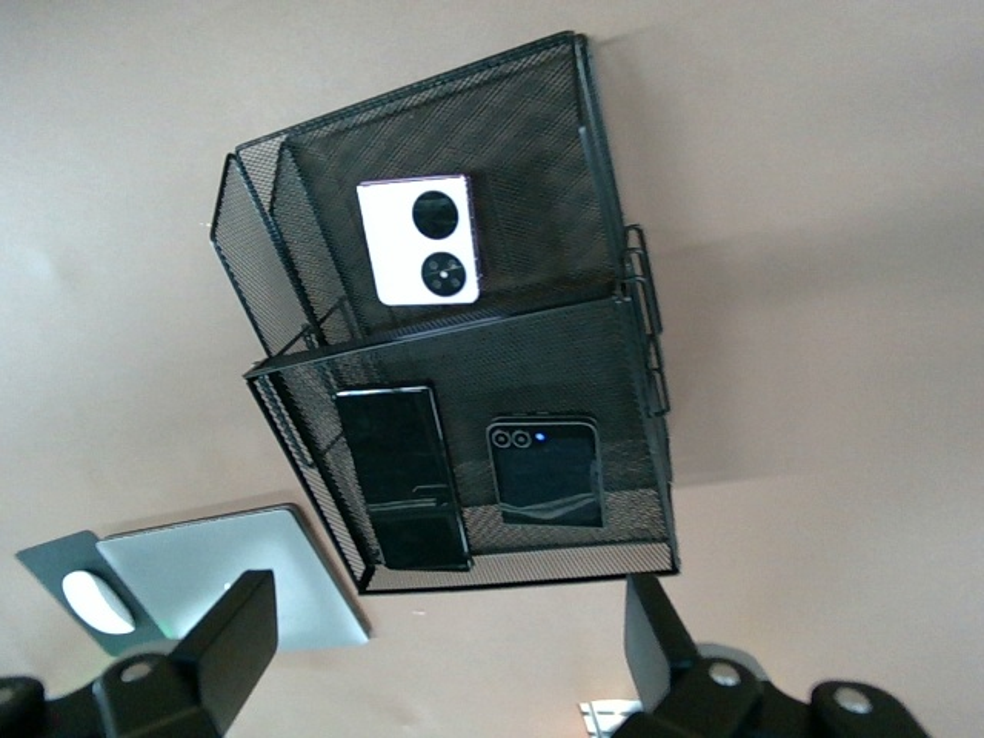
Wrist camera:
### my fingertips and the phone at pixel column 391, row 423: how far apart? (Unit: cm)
25.2 cm.

